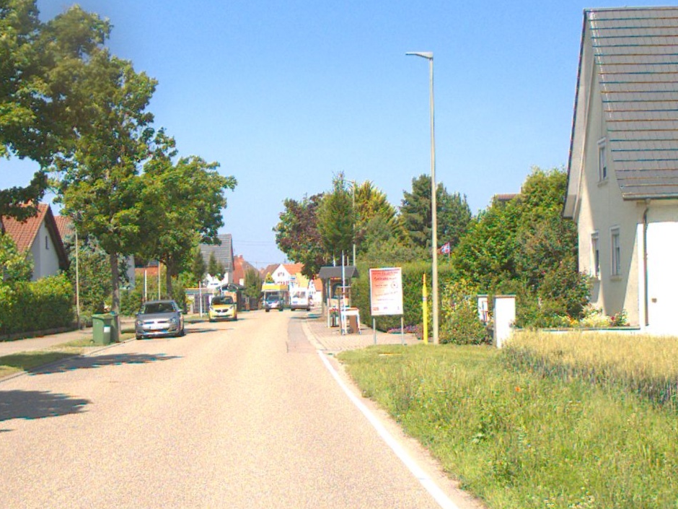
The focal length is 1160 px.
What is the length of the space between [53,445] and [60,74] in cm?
1286

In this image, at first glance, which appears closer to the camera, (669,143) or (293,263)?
(669,143)

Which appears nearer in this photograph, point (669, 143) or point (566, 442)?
point (566, 442)

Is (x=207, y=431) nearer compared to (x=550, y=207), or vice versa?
(x=207, y=431)

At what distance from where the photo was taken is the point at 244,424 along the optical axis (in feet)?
46.3

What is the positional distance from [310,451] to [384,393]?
5936mm

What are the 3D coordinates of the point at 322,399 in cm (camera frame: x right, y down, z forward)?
(-25, 212, 1780)

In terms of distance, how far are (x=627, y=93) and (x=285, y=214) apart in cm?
4395

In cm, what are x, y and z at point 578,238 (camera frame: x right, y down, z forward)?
(826, -51, 4064)

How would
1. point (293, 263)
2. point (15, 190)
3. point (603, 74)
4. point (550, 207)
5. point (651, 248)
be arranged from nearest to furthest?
point (15, 190), point (651, 248), point (603, 74), point (550, 207), point (293, 263)

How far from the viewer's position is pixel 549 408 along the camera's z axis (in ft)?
39.9

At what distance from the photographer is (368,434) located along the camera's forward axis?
1323 cm

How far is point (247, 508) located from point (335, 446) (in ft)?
12.0

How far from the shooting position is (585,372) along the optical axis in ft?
56.3

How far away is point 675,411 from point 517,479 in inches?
197

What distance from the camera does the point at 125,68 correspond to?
49.6m

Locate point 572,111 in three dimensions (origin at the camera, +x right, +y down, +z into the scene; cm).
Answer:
(767, -446, 3897)

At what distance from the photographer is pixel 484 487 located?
9.13m

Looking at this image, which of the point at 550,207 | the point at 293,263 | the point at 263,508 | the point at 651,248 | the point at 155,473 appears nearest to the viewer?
the point at 263,508

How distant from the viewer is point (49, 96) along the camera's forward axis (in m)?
23.3

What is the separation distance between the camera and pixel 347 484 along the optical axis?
9.60m

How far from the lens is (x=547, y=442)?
442 inches

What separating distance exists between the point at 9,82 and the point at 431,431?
16229 mm
